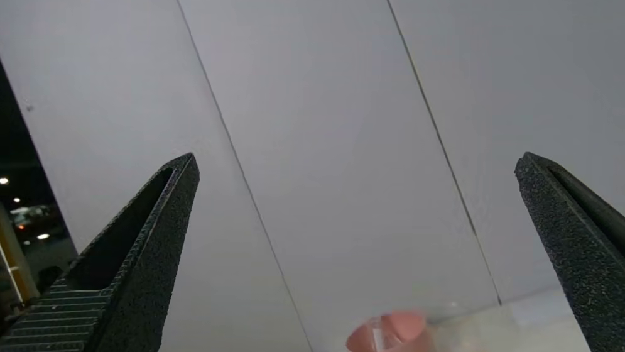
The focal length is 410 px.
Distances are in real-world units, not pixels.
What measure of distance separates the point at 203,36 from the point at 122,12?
0.19 m

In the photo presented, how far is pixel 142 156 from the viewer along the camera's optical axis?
902mm

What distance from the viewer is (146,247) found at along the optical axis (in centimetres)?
8.7

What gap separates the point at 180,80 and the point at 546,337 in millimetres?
823

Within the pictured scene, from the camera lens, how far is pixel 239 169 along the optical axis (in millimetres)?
863

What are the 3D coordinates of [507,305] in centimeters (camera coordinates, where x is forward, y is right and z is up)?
(73.7, 36.4, -24.1)

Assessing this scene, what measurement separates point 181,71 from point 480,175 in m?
0.65

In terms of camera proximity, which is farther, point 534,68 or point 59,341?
point 534,68

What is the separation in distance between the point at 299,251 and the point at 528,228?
0.46 metres

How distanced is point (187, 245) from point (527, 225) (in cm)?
70.8

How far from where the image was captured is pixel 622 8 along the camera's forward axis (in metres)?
0.69

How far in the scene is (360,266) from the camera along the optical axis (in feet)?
2.73

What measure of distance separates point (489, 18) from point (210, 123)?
58.8cm

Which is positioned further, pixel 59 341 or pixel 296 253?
pixel 296 253

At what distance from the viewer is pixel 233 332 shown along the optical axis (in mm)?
907

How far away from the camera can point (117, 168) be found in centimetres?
91.8

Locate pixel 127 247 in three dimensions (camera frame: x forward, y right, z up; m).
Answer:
(0.087, -0.039, -0.015)

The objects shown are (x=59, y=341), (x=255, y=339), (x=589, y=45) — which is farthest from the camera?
(x=255, y=339)

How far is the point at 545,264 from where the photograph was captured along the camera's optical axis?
0.76m

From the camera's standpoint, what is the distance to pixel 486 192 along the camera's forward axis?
769 millimetres

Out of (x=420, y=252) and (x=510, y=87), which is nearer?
(x=510, y=87)

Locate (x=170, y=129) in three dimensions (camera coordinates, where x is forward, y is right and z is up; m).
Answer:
(0.883, -0.305, 0.099)

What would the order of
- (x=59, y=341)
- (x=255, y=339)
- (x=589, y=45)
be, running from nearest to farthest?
(x=59, y=341) → (x=589, y=45) → (x=255, y=339)
